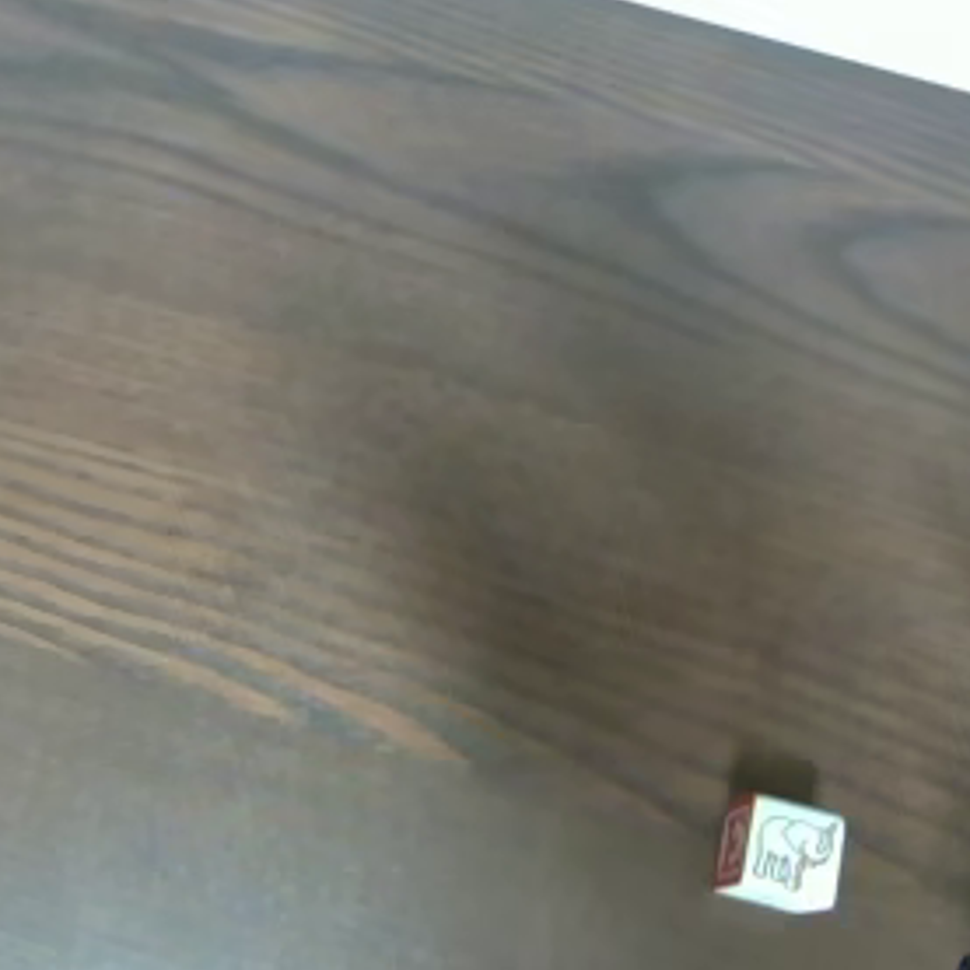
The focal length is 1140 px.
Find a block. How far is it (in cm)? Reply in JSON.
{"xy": [779, 835], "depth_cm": 36.2}
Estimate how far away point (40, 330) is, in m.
0.43
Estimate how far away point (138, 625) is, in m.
0.40
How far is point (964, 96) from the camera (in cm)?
49.7
